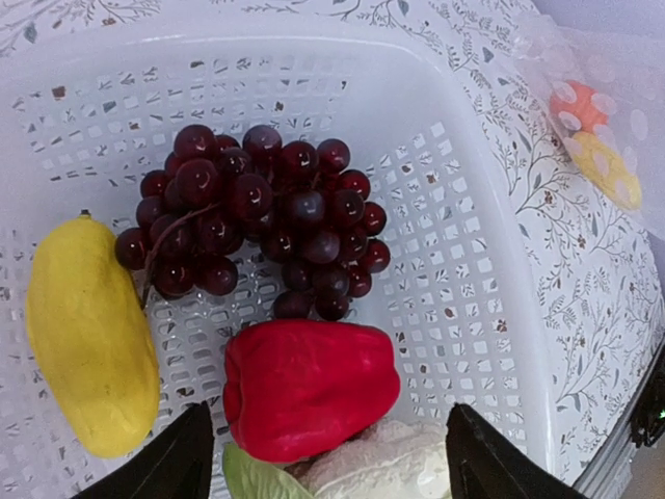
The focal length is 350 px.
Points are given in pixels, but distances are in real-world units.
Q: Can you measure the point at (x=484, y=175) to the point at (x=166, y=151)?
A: 16.0 centimeters
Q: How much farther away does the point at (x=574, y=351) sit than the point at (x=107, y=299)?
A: 17.2 centimeters
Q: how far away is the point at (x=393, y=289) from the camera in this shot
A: 21.6 centimeters
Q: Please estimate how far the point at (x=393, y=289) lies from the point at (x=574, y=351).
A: 25.4 centimeters
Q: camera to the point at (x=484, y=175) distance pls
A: 15.6 centimeters
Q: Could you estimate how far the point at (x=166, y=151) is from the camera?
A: 16.8 centimeters
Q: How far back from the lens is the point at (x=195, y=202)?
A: 13.9 centimeters
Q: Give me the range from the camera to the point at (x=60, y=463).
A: 12.0 centimeters
